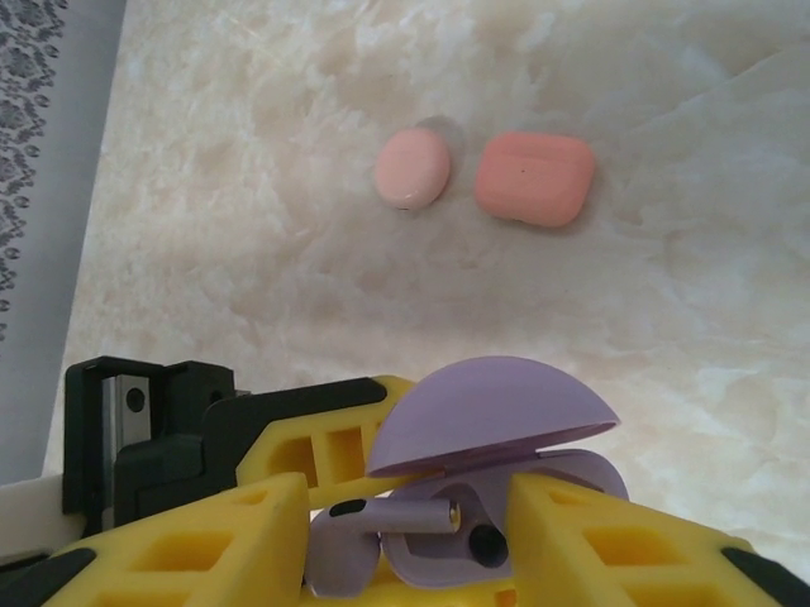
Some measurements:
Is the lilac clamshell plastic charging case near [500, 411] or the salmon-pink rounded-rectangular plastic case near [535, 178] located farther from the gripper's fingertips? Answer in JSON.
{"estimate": "salmon-pink rounded-rectangular plastic case"}
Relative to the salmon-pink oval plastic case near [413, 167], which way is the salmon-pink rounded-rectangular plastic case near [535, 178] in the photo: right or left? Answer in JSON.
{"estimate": "right"}
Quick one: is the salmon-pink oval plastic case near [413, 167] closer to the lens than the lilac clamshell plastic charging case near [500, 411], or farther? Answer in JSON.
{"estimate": "farther"}
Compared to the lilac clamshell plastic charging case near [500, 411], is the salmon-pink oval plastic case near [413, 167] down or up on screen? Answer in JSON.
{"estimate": "up"}
